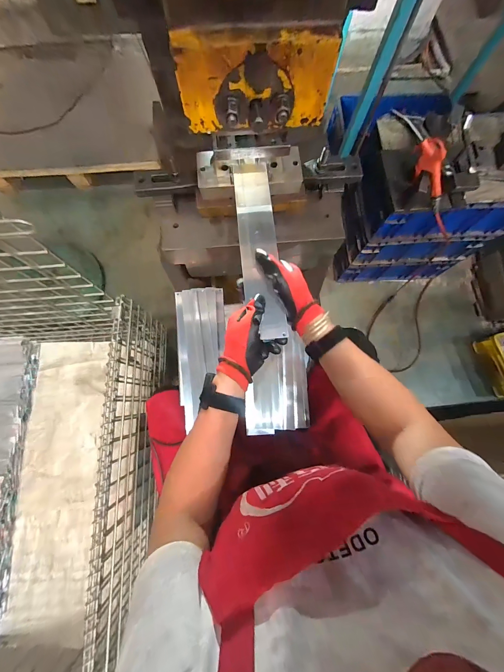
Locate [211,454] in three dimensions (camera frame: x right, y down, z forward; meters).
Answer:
(-0.053, 0.157, 0.360)

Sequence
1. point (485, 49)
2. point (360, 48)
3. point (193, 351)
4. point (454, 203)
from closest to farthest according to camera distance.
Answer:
point (193, 351) → point (454, 203) → point (485, 49) → point (360, 48)

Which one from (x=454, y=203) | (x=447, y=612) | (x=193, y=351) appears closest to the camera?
(x=447, y=612)

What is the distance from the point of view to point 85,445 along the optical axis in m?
0.951

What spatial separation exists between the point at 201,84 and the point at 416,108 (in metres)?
0.813

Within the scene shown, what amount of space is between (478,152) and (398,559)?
1032mm

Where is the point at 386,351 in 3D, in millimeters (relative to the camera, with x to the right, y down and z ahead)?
(568, 67, 1152)

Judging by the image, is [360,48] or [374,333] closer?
[374,333]

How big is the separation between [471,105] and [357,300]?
131.1 cm

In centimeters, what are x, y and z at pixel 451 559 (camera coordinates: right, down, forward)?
(14.5, 16.3, 19.9)

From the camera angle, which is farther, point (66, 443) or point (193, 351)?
point (66, 443)

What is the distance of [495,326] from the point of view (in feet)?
3.863

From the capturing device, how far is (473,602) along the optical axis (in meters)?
0.173

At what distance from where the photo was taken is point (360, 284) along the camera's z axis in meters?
1.225

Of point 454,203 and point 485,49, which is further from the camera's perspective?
point 485,49

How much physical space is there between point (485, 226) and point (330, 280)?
54.6 cm

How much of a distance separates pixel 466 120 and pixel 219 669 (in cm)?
121.5

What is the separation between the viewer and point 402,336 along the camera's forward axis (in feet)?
3.819

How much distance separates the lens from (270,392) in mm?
588

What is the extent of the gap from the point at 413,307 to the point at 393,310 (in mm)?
88

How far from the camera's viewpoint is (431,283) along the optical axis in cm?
123.0

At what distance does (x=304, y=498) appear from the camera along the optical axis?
28.0cm

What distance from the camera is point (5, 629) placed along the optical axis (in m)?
0.788
